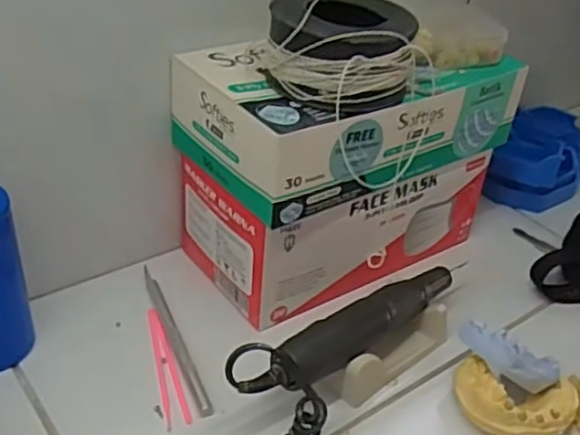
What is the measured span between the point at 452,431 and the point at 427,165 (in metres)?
0.166

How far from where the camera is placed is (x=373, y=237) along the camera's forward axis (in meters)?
0.443

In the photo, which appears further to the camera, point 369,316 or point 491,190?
point 491,190

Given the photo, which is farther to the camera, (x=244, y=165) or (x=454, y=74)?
(x=454, y=74)

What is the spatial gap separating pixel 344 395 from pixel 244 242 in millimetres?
107

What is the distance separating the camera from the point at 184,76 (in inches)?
15.83

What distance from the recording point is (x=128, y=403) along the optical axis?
38.4cm

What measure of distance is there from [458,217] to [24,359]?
30.7cm

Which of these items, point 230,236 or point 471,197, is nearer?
point 230,236

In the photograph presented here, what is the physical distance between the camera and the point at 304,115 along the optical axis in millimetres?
366

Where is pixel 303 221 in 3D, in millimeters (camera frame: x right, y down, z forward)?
(8, 2, 400)

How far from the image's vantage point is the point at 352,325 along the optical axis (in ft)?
1.243

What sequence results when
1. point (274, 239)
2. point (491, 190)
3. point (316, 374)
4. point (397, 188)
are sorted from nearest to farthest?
1. point (316, 374)
2. point (274, 239)
3. point (397, 188)
4. point (491, 190)

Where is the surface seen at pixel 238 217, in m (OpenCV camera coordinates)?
(-0.030, 0.000, 0.404)

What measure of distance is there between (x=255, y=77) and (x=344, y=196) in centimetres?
8.6

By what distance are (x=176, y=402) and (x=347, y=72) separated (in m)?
0.205

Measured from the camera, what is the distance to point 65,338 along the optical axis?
41.8cm

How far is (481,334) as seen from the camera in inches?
15.07

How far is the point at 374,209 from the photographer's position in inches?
17.03

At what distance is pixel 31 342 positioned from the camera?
1.341 feet

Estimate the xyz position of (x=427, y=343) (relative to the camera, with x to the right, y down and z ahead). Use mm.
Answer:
(86, 79, 422)

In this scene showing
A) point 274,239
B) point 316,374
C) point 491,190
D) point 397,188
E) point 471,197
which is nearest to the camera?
point 316,374

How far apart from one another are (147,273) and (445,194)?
21.2cm
